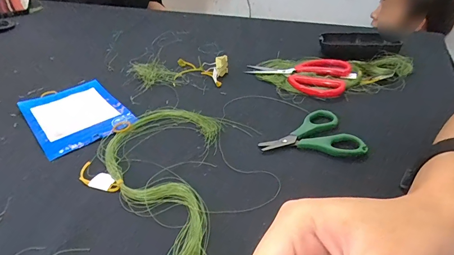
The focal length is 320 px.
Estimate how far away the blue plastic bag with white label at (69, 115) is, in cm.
39.2
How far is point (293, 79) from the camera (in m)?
0.443
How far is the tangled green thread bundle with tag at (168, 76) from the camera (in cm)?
46.6
